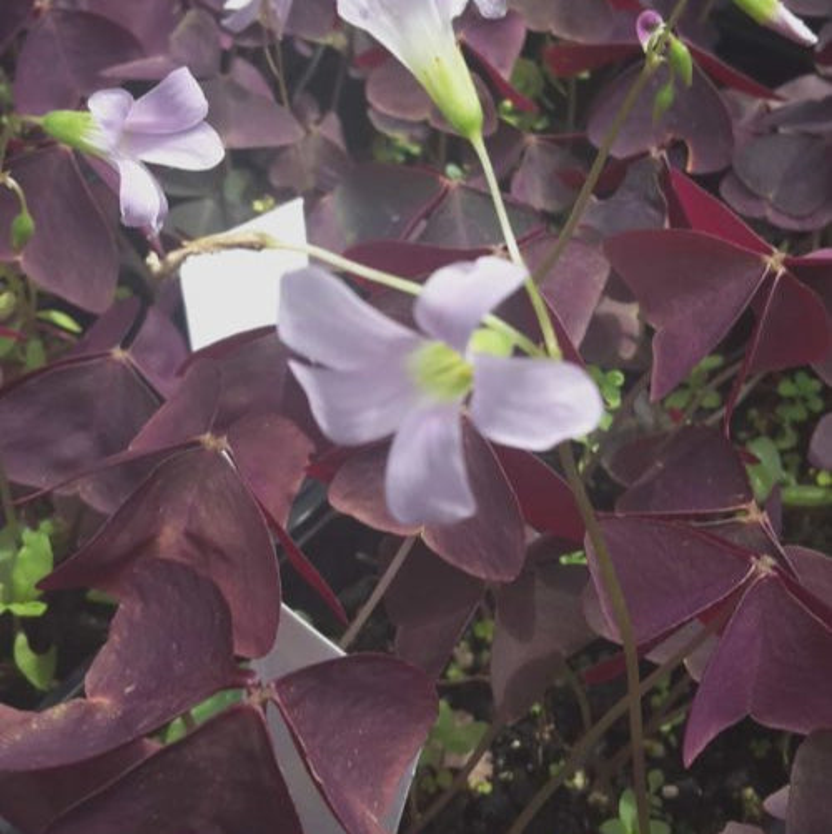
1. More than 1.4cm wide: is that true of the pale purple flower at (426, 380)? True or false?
True.
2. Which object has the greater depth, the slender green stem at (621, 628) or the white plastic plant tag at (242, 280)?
white plastic plant tag
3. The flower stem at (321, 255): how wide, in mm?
1
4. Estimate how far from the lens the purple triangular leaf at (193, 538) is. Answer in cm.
23.4
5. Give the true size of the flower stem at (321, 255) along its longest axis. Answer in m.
0.043
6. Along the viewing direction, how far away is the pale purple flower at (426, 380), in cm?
17.9
